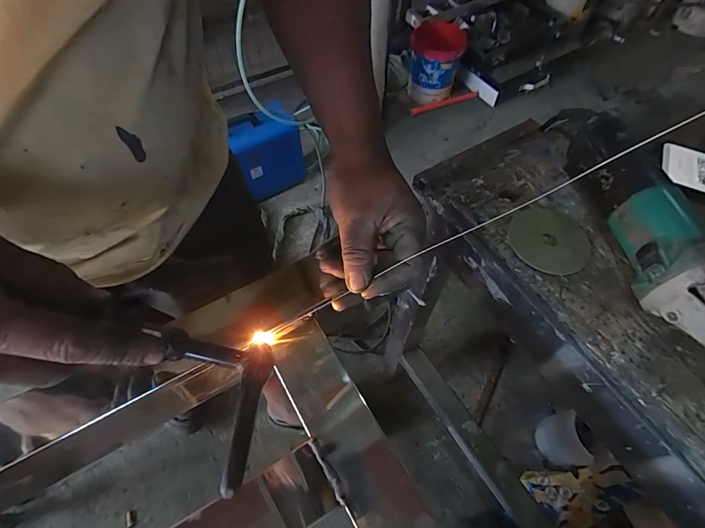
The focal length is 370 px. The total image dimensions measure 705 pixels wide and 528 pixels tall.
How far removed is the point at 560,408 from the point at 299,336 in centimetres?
90.3

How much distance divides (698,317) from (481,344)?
2.474 feet

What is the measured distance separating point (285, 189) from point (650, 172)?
3.672 feet

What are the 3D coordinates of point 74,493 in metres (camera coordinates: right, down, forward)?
(-0.673, 0.560, 0.893)

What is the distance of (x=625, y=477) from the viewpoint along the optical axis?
0.799 metres

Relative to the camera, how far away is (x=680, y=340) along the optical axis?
322 mm

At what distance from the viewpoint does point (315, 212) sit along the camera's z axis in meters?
1.284

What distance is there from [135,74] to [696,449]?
49.1cm

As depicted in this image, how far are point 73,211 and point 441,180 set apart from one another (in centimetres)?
34.8

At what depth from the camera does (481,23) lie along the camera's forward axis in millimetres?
1498

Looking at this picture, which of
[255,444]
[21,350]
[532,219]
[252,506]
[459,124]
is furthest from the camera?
[459,124]

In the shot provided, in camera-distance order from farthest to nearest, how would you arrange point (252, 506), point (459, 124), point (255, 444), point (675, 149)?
point (459, 124) > point (255, 444) > point (252, 506) > point (675, 149)

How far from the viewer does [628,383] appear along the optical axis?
0.312 m

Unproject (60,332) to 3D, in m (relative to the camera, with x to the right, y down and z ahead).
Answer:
(-0.139, 0.034, 0.181)

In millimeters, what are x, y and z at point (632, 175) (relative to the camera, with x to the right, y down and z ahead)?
(265, -82, 354)

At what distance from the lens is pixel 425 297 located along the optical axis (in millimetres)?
581

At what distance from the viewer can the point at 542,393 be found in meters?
0.973

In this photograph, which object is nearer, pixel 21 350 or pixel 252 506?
pixel 21 350

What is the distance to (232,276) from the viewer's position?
502 mm

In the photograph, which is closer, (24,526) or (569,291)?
(569,291)

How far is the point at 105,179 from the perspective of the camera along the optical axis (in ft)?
0.880

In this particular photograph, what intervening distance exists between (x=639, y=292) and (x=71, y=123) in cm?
45.2
